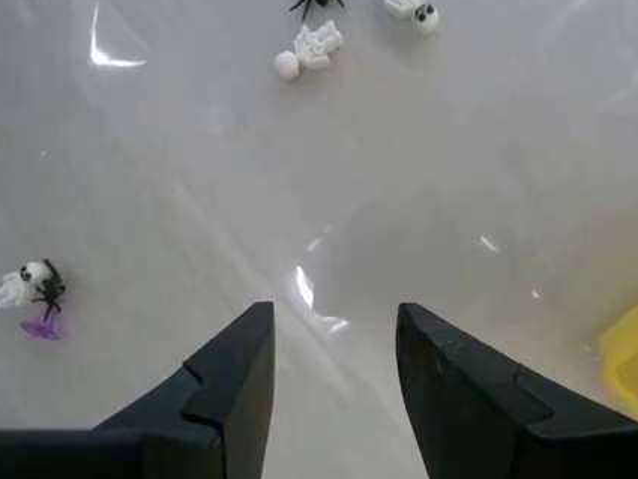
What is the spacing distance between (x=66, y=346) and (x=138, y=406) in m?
0.24

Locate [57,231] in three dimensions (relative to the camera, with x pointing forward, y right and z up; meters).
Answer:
(0.269, -0.147, 0.004)

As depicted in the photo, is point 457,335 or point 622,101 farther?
point 622,101

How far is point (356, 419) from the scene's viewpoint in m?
0.24

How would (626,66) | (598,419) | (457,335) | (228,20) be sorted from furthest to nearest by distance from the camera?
(228,20) → (626,66) → (457,335) → (598,419)

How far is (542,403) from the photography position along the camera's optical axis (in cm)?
6.6

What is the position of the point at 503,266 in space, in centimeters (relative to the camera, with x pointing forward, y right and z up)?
(22.6, 8.4, -1.2)

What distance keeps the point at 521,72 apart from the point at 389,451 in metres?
0.19

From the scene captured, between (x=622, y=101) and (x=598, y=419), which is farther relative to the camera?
(x=622, y=101)

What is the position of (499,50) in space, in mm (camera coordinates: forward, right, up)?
(226, 81, 86)

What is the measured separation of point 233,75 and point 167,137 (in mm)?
47

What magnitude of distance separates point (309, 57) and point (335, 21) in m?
0.02

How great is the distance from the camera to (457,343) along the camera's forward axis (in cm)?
8.6

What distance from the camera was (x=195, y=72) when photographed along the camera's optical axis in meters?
0.25

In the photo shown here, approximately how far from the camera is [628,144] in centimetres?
21.7

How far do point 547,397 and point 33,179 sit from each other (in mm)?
287

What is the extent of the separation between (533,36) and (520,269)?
10.5 cm

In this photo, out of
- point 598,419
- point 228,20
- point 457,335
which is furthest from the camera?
point 228,20

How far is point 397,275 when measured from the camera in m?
0.23

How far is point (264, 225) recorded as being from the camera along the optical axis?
0.808ft

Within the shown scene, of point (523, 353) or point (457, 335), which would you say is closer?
point (457, 335)

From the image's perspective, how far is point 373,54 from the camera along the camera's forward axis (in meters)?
0.24

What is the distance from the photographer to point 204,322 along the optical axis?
0.25 metres
